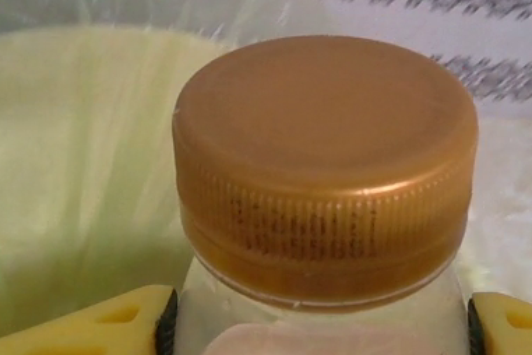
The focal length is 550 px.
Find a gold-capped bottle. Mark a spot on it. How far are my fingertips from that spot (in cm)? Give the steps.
Where the fingertips would meet: pixel (323, 319), depth ≈ 9.4 cm
Gold-capped bottle: pixel (326, 148), depth ≈ 6.5 cm
Forward = object depth - fingertip depth = 6.5 - 9.4 = -2.9 cm
Right of the fingertips ≈ 0.0 cm
Down from the fingertips ≈ -3.1 cm
Straight-line distance = √(forward² + right² + down²) = √((-2.9)² + 0.0² + (-3.1)²) = 4.2 cm
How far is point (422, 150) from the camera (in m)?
0.065
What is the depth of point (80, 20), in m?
0.215
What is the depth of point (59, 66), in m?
0.227
